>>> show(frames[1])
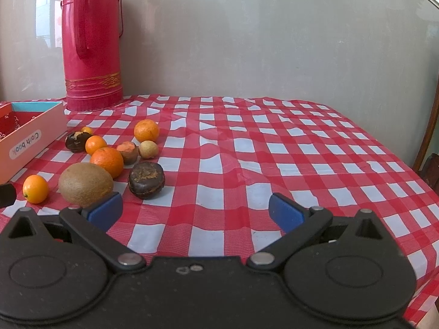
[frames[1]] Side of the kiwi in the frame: left.
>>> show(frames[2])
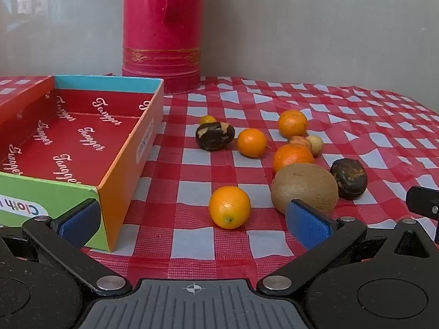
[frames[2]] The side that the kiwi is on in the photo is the right.
